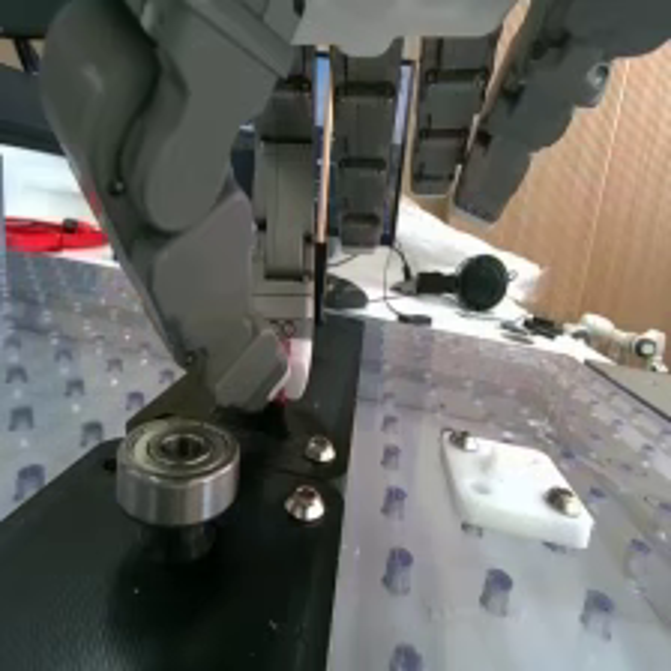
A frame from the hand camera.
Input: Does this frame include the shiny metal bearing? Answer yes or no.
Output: yes
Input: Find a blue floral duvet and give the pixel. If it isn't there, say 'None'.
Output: None
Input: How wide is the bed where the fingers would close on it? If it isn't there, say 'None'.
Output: None
